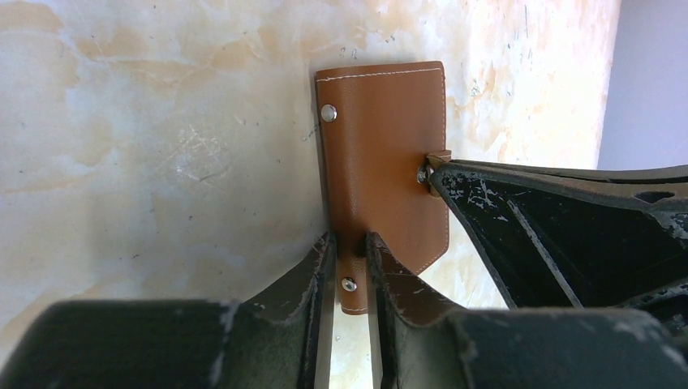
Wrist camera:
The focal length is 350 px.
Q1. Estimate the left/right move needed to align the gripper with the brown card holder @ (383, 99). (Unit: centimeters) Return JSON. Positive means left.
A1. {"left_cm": -1.4}

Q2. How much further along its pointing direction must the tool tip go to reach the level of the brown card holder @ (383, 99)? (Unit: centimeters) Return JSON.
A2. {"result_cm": 4.6}

